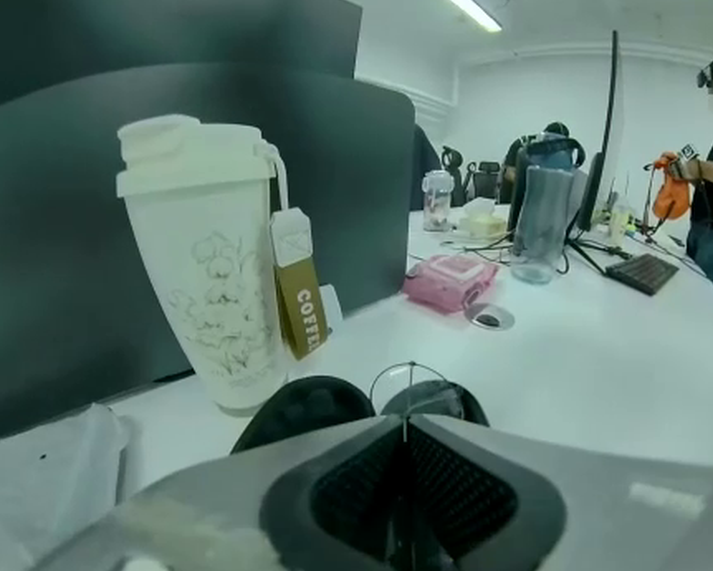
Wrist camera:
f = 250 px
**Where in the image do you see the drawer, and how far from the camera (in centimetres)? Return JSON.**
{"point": null, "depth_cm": null}

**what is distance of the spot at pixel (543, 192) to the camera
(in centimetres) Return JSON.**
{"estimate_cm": 32.6}

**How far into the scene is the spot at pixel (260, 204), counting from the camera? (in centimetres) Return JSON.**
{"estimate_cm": 13.1}

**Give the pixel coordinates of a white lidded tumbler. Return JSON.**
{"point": [200, 267]}

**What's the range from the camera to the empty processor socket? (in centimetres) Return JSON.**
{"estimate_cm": null}

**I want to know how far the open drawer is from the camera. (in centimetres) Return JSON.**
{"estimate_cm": null}

